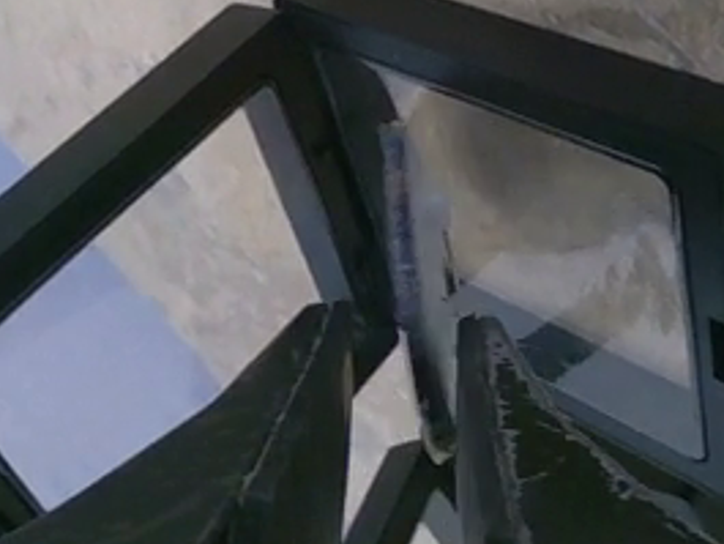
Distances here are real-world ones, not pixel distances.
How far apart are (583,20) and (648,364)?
2.29 inches

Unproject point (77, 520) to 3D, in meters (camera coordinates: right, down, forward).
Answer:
(-0.019, 0.017, 0.085)

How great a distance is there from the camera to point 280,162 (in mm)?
176

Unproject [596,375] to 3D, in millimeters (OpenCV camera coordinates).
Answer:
(36, 16, 183)

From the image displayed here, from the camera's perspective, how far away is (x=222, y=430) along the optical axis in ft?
0.336

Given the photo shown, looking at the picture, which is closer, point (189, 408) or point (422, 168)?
point (422, 168)

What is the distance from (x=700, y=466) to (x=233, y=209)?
0.121 m

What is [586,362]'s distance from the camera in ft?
0.602

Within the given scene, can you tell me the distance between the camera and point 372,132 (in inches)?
6.72

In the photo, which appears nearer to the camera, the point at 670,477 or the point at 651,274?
the point at 651,274

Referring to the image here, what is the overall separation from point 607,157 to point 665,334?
1.26 inches

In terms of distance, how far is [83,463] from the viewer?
1.174 ft

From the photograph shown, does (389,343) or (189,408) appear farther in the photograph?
(189,408)

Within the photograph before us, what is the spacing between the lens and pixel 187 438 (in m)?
0.101

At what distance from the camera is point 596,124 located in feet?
0.429

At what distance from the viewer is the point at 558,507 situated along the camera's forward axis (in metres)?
0.085

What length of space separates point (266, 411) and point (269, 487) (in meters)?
0.017

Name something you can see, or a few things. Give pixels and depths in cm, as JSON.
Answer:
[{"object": "opened black hinged frame case", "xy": [657, 181], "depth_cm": 14.0}]
